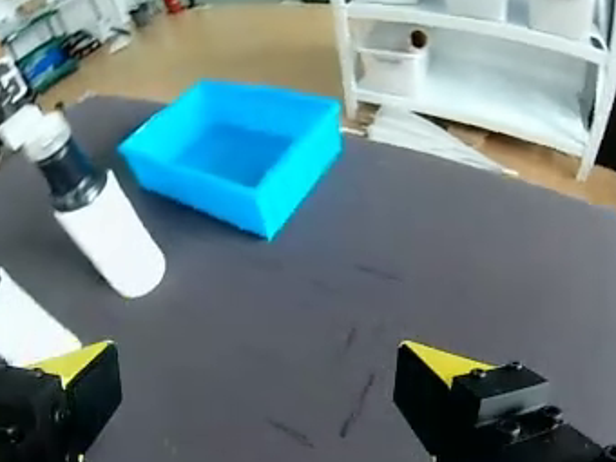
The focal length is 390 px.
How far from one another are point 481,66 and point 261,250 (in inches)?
70.34

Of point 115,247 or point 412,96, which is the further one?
point 412,96

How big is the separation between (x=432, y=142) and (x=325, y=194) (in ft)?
3.93

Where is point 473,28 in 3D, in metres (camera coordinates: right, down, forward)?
(0.612, -0.714, 1.145)

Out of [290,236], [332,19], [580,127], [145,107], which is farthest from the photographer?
[332,19]

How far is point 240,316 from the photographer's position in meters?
0.34

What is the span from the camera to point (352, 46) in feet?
5.08

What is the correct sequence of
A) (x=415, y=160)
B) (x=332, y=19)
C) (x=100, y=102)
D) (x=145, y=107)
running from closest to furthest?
(x=415, y=160) < (x=145, y=107) < (x=100, y=102) < (x=332, y=19)

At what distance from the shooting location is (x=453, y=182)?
40.8 centimetres

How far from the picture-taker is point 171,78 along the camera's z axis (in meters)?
2.51

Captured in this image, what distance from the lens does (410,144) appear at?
58.27 inches

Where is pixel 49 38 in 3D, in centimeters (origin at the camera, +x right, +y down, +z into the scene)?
(-275.7, -208.1, 306.8)

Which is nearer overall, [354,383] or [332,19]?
[354,383]

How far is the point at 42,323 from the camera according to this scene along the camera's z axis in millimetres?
268

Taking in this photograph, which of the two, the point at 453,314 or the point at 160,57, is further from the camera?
the point at 160,57

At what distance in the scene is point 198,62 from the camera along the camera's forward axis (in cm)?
262.6

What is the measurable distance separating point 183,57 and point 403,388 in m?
3.19

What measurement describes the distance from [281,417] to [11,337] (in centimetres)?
22.7

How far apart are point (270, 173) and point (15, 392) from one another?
0.31m

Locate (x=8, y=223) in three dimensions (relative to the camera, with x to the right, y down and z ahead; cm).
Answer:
(-47.9, -0.7, 47.9)

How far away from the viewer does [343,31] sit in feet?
4.83

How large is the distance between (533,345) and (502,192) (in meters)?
0.18

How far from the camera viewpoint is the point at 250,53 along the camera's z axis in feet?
8.43
